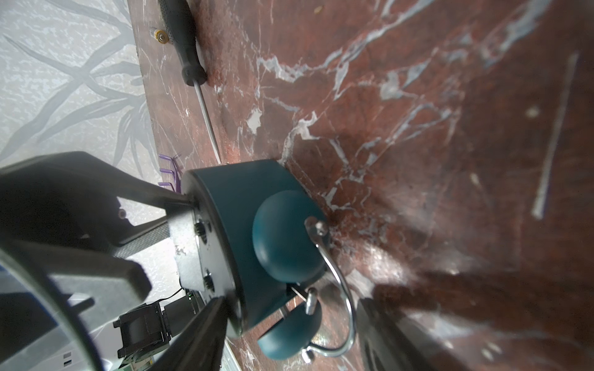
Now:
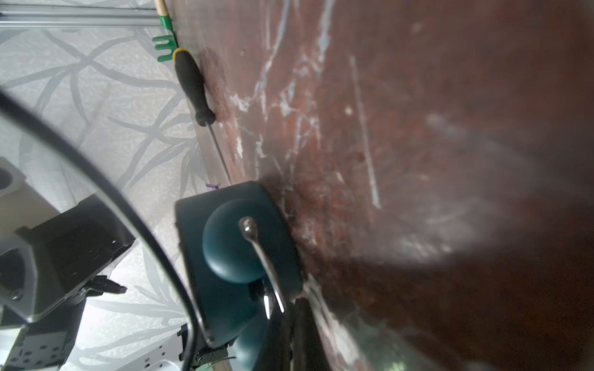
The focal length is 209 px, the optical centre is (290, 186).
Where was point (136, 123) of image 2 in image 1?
[55, 58]
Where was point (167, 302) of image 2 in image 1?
hidden
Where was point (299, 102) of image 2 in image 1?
[428, 88]
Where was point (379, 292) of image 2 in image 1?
[491, 296]
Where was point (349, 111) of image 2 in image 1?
[533, 113]
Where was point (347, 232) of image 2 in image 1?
[459, 236]
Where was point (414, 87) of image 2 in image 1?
out of view
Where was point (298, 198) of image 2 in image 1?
[370, 191]
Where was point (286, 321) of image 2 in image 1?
moved
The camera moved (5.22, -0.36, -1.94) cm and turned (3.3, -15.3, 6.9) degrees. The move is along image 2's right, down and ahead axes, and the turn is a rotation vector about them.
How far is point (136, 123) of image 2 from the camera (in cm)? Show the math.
Match in image 1: (55, 58)
Lens distortion: small, but non-square pixels can throw off triangulation
Depth by eye ≈ 63.6 cm
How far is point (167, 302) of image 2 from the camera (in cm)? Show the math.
Match in image 1: hidden, so can't triangulate
Depth by eye ≈ 73.9 cm
